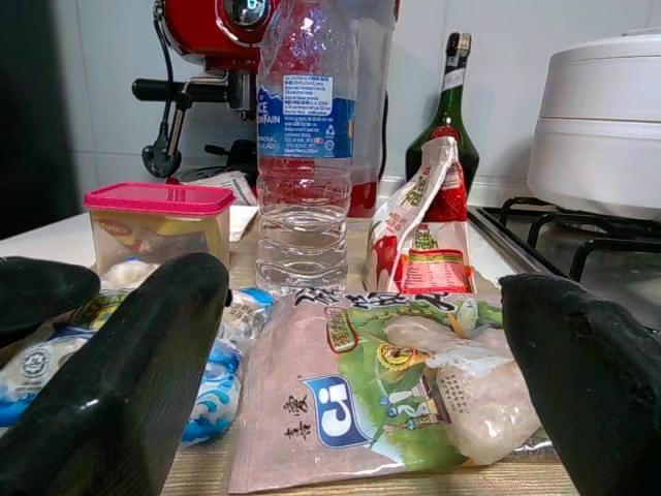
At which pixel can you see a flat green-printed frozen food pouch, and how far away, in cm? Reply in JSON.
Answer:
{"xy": [381, 388], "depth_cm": 15.9}

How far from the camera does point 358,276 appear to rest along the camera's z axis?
1.084 ft

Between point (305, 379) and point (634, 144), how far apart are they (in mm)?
399

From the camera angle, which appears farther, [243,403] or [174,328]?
[243,403]

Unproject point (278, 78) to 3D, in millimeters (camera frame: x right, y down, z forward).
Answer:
(-30, -93, 239)

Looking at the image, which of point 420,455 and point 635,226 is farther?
point 635,226

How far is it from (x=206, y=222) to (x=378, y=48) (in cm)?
37.1

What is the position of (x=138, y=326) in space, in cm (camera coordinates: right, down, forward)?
(-3.0, 1.3, 6.5)

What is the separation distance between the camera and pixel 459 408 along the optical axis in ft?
0.475

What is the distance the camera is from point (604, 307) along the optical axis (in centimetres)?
7.2

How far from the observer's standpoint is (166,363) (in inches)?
2.64

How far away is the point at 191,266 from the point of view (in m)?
0.085

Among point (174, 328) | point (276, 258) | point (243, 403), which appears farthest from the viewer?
point (276, 258)

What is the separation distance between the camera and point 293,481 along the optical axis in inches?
5.23

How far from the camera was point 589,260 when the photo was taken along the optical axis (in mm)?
352

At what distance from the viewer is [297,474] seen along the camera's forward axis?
13.5 cm

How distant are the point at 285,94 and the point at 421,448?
191 millimetres

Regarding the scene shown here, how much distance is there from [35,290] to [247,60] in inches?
15.24
